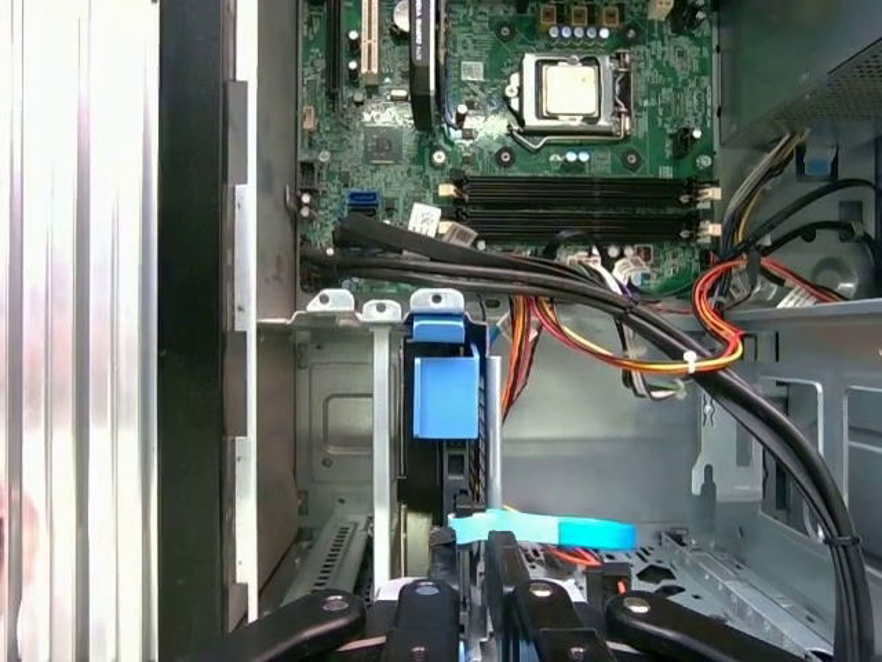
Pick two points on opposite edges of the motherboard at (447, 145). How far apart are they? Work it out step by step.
True size: about 24.5 cm
Endpoints: (301, 145), (713, 145)
Apparent size = 713 - 301 = 412 px
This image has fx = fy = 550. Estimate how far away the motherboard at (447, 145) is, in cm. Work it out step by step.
Distance = focal length * true size / apparent size = 550 * 24.5 / 412 = 32.7 cm
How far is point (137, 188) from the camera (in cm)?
33.0
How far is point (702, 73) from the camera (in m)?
0.325
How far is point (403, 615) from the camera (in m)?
0.099
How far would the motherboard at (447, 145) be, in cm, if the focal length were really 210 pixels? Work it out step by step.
Distance = focal length * true size / apparent size = 210 * 24.5 / 412 = 12.5 cm
